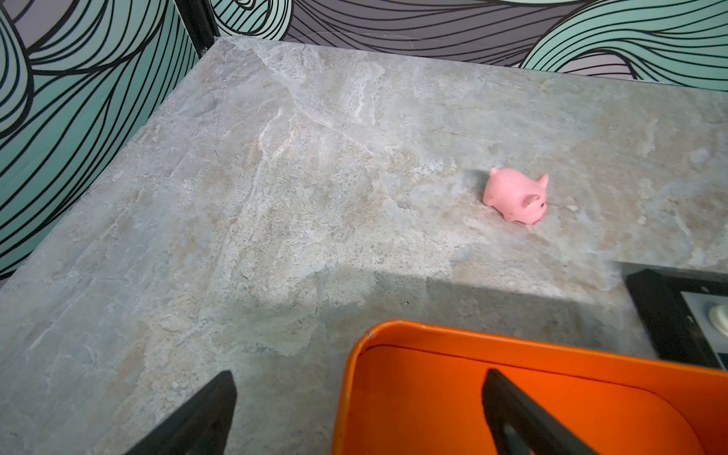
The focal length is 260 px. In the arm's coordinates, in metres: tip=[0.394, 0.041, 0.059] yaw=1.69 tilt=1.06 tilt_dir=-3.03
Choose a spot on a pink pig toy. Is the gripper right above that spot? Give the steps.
Pink pig toy: at (516, 195)
Spot straight below the gripper: (355, 394)
Offset right in the picture: about 0.116 m
Offset up in the picture: about 0.114 m
Picture right, in the arm's axes = (cos(yaw), sin(yaw)) = (cos(1.69), sin(1.69)) = (-0.119, 0.993)
Picture up, in the arm's axes = (-sin(yaw), cos(yaw)) = (-0.993, -0.119)
Move = offset right * picture right + offset up * picture up = 0.116 * (-0.119, 0.993) + 0.114 * (-0.993, -0.119) = (-0.127, 0.102) m
Goal = tip + move = (0.394, 0.041) + (-0.127, 0.102) = (0.267, 0.143) m
Distance to move = sqrt((-0.127)^2 + 0.102^2) = 0.163 m
Lined up (within 0.02 m)? 0.163 >= 0.02, so no
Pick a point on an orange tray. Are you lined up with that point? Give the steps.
Orange tray: at (635, 405)
Spot straight below the gripper: (355, 394)
Offset right in the picture: about 0.150 m
Offset up in the picture: about -0.006 m
Picture right, in the arm's axes = (cos(yaw), sin(yaw)) = (cos(1.69), sin(1.69)) = (-0.119, 0.993)
Picture up, in the arm's axes = (-sin(yaw), cos(yaw)) = (-0.993, -0.119)
Move = offset right * picture right + offset up * picture up = 0.150 * (-0.119, 0.993) + (-0.006) * (-0.993, -0.119) = (-0.012, 0.150) m
Goal = tip + move = (0.394, 0.041) + (-0.012, 0.150) = (0.382, 0.191) m
Distance to move = sqrt((-0.012)^2 + 0.150^2) = 0.150 m
Lined up (within 0.02 m)? 0.150 >= 0.02, so no
